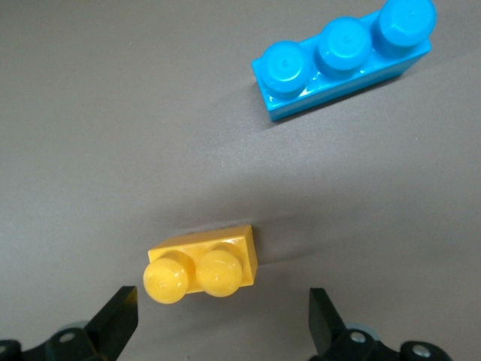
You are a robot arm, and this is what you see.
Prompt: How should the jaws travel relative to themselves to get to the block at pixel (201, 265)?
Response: 0.012 metres left; 0.018 metres up; 0.003 metres back

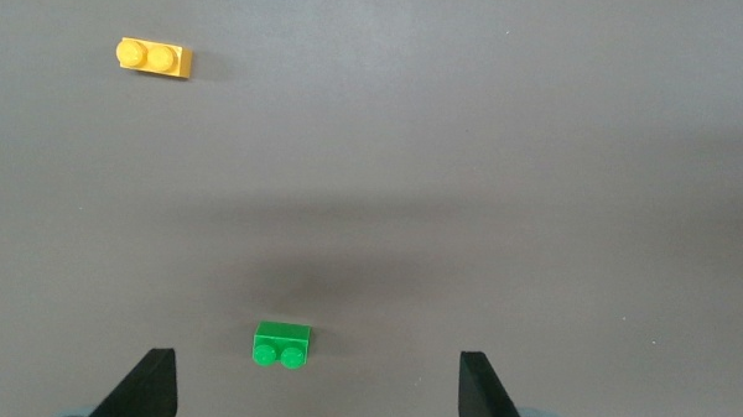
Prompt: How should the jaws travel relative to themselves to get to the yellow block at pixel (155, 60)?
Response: 0.189 metres left; 0.155 metres up; 0.337 metres forward

